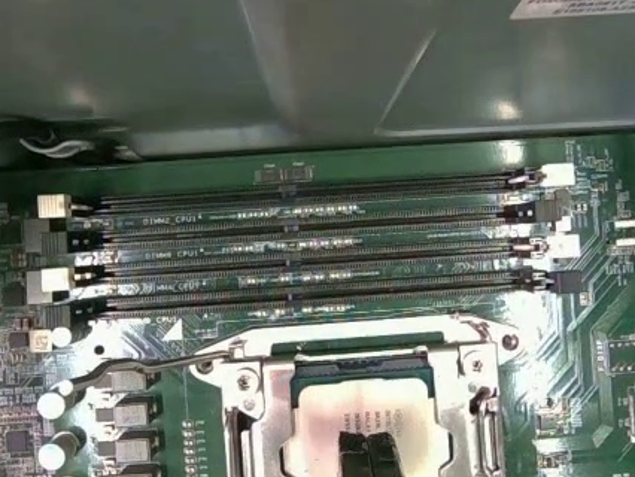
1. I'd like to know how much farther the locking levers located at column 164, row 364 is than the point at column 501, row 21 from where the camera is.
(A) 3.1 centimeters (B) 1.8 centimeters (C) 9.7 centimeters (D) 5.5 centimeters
C
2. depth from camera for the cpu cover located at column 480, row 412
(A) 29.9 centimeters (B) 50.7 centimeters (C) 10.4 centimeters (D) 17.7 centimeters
D
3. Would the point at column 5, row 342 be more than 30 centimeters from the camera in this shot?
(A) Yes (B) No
B
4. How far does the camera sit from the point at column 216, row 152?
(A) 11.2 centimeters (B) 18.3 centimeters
B
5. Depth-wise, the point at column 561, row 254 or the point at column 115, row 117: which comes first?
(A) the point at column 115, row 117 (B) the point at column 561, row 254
A
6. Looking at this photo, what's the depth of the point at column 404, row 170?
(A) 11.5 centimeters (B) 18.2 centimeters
B
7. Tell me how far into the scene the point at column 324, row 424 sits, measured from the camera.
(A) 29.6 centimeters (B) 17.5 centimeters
B
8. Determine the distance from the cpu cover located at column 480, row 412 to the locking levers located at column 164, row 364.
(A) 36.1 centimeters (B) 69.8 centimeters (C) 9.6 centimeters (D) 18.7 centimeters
C
